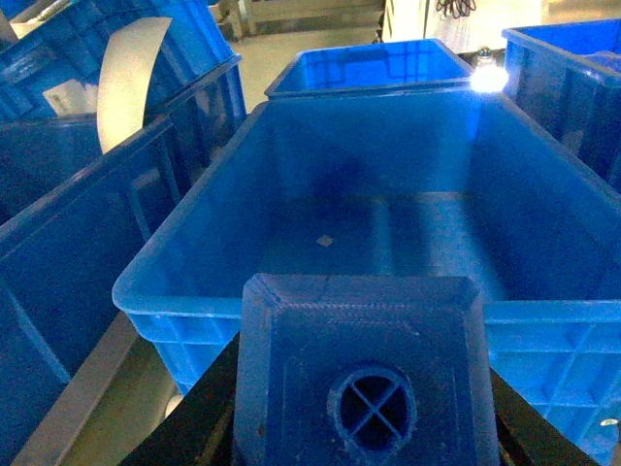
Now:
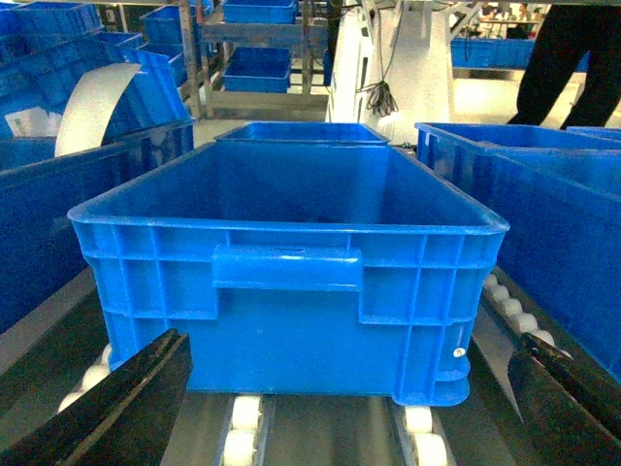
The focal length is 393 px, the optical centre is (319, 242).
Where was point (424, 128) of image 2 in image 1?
[516, 39]
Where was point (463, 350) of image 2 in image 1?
[614, 421]
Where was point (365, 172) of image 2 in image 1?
[448, 121]
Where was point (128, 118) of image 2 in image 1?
[168, 78]
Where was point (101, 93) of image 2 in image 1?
[134, 61]
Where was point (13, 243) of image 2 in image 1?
[72, 270]
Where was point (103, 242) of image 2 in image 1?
[159, 327]
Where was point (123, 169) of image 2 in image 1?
[172, 147]
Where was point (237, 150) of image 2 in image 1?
[293, 109]
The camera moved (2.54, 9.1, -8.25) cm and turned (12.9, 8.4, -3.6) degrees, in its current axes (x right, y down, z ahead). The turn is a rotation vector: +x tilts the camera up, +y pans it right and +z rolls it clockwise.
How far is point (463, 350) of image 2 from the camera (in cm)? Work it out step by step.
Match in image 1: (614, 421)
Lens distortion: small
Without the rotation = (614, 421) rotated by (-12.9, -8.4, 3.6) degrees = (551, 535)
Shift in y = 535 - 350 = 185 px
Pixels from centre = 535 - 242 = 293 px
Depth = (focal length × move down - pixels from centre × move ahead) / shift = (393 × 9.1 - 293 × (-8.25)) / 185 = (3576.3 - (-2417.25)) / 185 = 5993.55 / 185 = 32.4 cm
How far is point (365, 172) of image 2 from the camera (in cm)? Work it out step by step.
Match in image 1: (448, 121)
Lens distortion: small
Without the rotation = (448, 121) rotated by (-12.9, -8.4, 3.6) degrees = (387, 222)
Shift in y = 222 - 172 = 50 px
Pixels from centre = 222 - 242 = -20 px
Depth = (focal length × move down - pixels from centre × move ahead) / shift = (393 × 9.1 - (-20) × (-8.25)) / 50 = (3576.3 - 165) / 50 = 3411.3 / 50 = 68.2 cm
